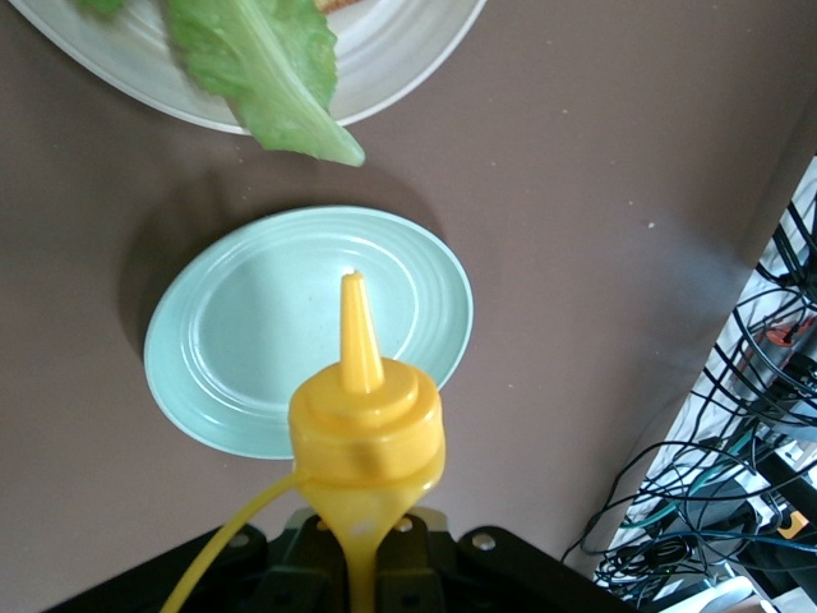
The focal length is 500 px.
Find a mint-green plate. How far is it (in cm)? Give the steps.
Position in the image: (245, 325)
Edges: (155, 395), (452, 254)
Apparent size = √((452 - 155)² + (395 - 254)²) = 329 px
True size ≈ 18.9 cm
Depth = focal length × true size / apparent size = 500 × 18.9 / 329 = 28.7 cm
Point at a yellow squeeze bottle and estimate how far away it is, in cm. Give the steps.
Position in the image: (367, 434)
Edges: (353, 274), (377, 550)
Apparent size = √((377 - 353)² + (550 - 274)²) = 277 px
True size ≈ 6.1 cm
Depth = focal length × true size / apparent size = 500 × 6.1 / 277 = 11.0 cm
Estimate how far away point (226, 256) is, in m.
0.253
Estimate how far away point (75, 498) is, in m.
0.342
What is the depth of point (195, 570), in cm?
9.9
